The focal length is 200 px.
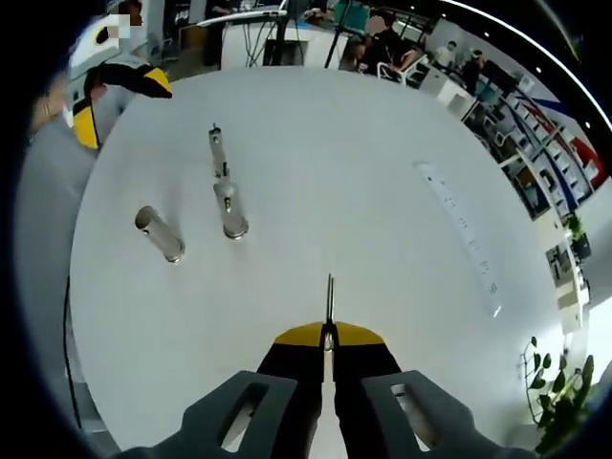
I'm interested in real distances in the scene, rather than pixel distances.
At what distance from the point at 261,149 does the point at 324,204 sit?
11.5cm

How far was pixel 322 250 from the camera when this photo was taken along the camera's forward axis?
0.201m

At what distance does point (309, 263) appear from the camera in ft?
0.629

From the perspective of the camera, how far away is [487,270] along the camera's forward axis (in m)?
0.251

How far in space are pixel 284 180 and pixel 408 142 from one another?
0.276 m

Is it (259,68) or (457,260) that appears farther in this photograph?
(259,68)

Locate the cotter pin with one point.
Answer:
(330, 302)

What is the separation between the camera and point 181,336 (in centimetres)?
13.1

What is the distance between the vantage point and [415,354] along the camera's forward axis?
170 mm

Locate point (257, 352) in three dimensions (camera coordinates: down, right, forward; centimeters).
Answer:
(10.0, -5.1, 14.4)

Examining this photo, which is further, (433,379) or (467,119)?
(467,119)

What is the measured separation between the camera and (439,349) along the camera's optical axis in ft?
0.577

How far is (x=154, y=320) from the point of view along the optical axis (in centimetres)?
12.8

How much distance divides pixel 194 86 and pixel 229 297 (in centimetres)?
47.0

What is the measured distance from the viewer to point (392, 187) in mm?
269

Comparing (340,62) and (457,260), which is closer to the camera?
(457,260)

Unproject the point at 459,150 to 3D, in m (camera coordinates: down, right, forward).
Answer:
(-0.229, 0.393, 0.428)

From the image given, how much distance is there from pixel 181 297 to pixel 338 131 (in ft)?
1.039
